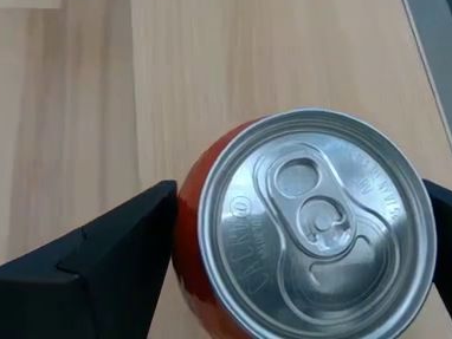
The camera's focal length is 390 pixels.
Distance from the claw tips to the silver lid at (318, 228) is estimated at 24 mm.
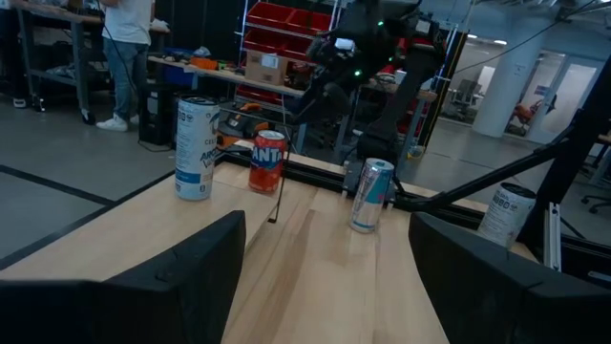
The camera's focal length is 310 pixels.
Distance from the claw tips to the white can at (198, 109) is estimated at 380 mm.
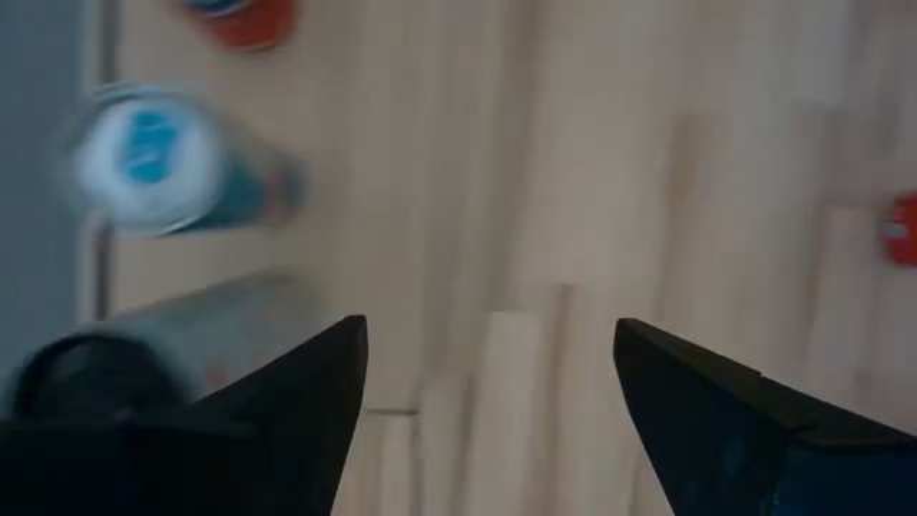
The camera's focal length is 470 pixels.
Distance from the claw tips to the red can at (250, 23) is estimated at 233 mm.
